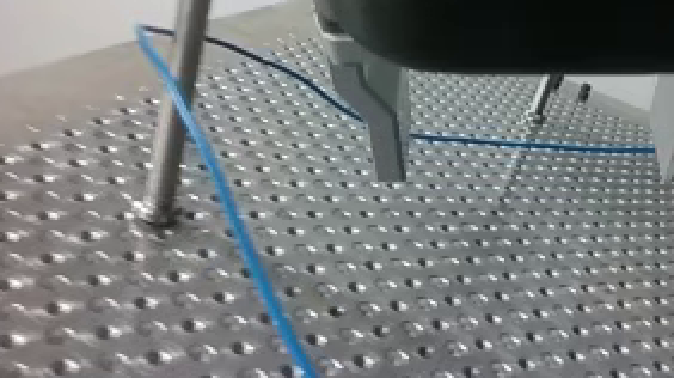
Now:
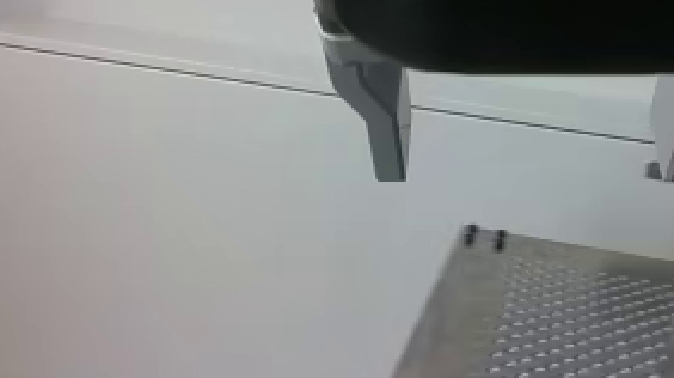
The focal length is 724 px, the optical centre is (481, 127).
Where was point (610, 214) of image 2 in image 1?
hidden
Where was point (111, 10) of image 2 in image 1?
out of view
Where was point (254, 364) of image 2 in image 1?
hidden
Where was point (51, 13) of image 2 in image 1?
out of view
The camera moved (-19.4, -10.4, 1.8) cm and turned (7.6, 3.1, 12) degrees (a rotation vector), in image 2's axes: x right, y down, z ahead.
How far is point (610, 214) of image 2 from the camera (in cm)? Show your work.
Match in image 1: hidden, so can't triangulate
Depth ≈ 119.7 cm
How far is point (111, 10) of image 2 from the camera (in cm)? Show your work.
Match in image 1: out of view, so can't triangulate
Depth ≈ 147.7 cm
